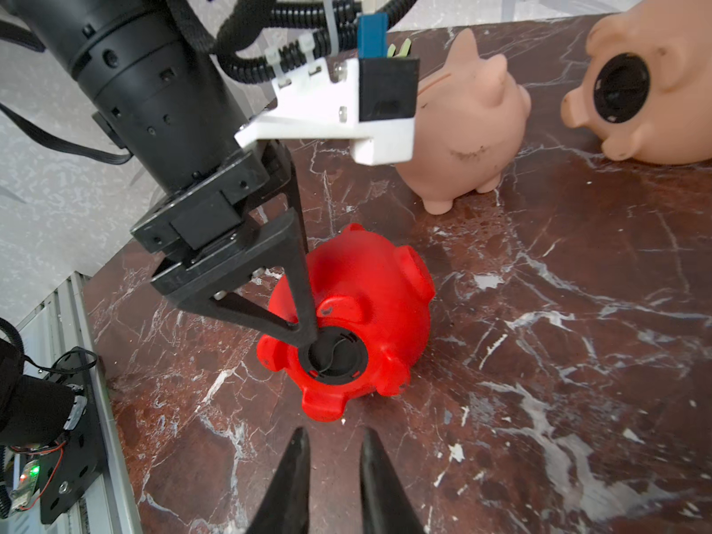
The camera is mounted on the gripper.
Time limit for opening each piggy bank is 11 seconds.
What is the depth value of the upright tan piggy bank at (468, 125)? approx. 0.243 m
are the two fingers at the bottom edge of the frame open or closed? Open, with a gap between them
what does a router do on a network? Forwards data between networks
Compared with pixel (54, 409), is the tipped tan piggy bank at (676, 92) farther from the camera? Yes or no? no
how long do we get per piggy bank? Each piggy bank gets 11 seconds.
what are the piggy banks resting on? They are on a dark reddish-brown marbled surface with pale veins.
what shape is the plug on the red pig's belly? Round, like a disc
